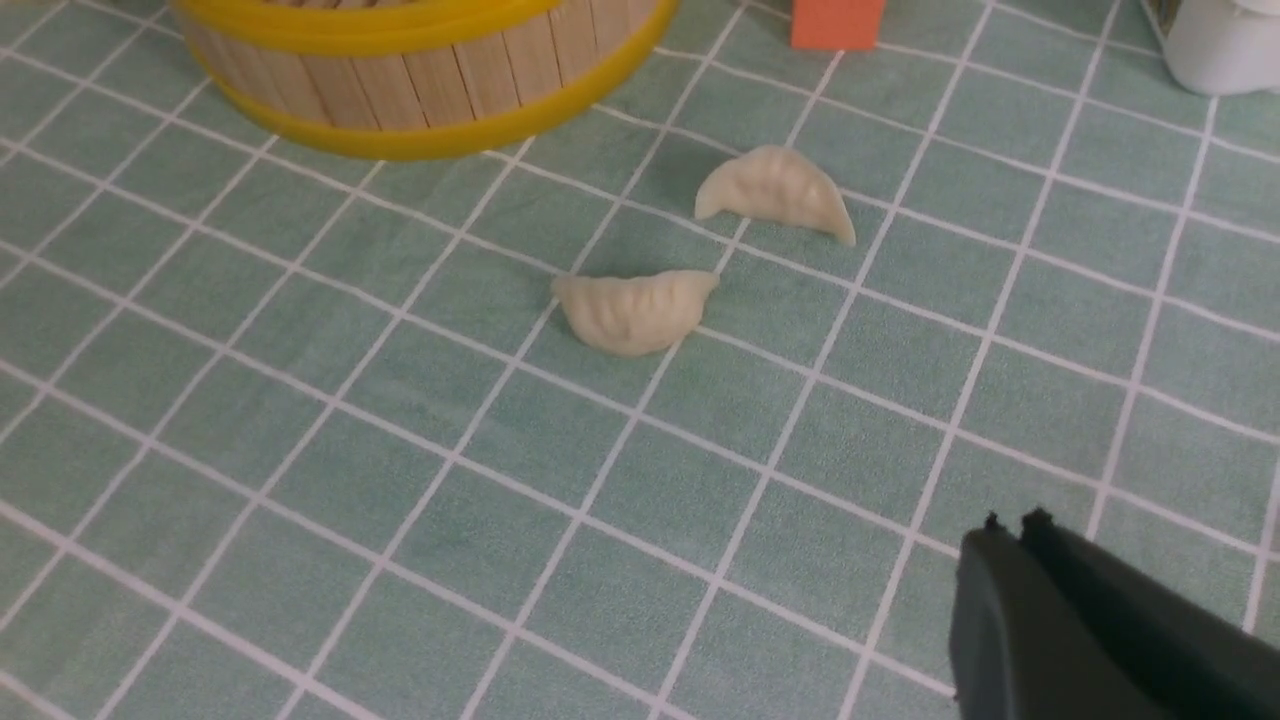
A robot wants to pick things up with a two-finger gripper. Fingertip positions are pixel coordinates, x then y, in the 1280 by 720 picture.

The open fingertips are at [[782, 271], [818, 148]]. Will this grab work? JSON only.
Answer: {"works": true}

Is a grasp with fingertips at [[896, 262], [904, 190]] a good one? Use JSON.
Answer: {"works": false, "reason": "misses"}

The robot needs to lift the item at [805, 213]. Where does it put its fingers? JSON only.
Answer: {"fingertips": [[656, 204], [891, 207]]}

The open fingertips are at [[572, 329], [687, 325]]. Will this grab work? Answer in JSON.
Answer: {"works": false, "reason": "too_narrow"}

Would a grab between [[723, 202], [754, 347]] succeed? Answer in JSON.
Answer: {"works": false, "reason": "misses"}

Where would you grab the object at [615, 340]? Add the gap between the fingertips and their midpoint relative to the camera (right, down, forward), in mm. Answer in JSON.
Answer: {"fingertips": [[531, 293], [719, 336]], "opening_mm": 70, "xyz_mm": [-12, -22, 320]}

